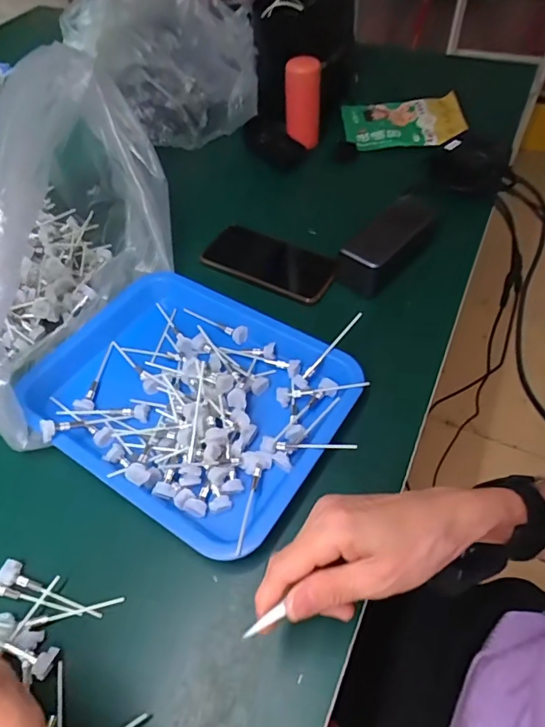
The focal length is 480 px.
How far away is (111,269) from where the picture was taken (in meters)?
0.592

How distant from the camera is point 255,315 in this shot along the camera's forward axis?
0.509m

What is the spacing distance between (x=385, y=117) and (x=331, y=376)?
22.54 inches

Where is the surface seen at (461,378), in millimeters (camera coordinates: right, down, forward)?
(676, 53, 1719)

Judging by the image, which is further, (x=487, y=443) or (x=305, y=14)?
(x=487, y=443)

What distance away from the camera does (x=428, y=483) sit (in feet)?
4.379

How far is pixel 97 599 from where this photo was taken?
0.371m

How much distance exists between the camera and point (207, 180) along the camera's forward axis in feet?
2.268

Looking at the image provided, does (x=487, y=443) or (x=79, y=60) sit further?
(x=487, y=443)

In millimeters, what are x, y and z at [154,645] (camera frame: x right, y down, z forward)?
(-86, 205, 351)

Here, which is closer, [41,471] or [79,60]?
[41,471]

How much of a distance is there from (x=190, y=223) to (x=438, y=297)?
0.353 meters

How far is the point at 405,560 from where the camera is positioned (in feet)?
0.906

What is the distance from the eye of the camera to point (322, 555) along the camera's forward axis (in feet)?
0.917

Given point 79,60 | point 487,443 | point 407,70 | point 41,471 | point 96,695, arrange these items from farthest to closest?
point 487,443 > point 407,70 > point 79,60 > point 41,471 > point 96,695

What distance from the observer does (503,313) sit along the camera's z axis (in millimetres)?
754

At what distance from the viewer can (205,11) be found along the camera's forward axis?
0.767 m

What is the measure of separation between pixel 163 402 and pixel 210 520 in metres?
0.126

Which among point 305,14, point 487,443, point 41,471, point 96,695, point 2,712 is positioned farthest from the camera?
point 487,443

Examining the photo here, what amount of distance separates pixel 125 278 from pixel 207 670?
0.433 m

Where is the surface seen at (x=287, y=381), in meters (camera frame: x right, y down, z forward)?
(0.015, 0.018, 0.489)

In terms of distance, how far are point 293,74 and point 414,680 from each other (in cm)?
77.3

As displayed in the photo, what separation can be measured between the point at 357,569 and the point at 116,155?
49.5 centimetres
